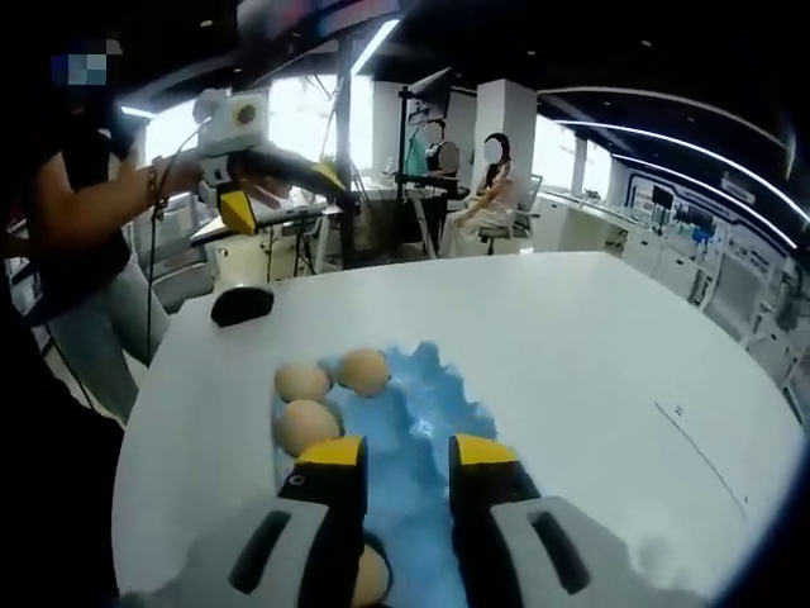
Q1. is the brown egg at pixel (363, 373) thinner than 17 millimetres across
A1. no

